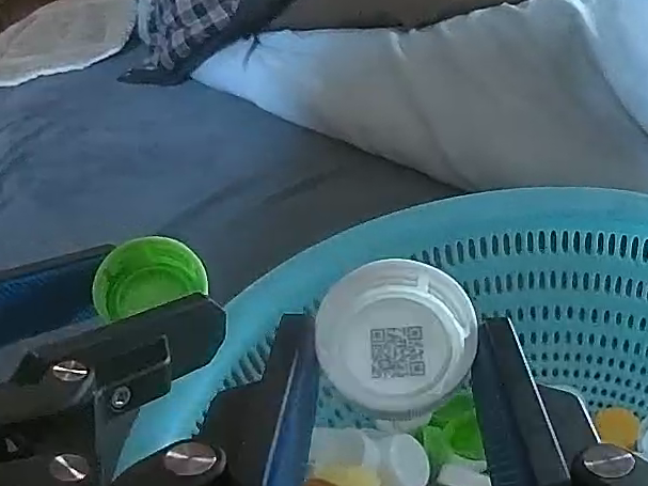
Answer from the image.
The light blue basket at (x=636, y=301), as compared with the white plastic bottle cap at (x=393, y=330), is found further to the right in the image.
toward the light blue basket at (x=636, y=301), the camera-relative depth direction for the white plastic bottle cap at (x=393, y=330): farther
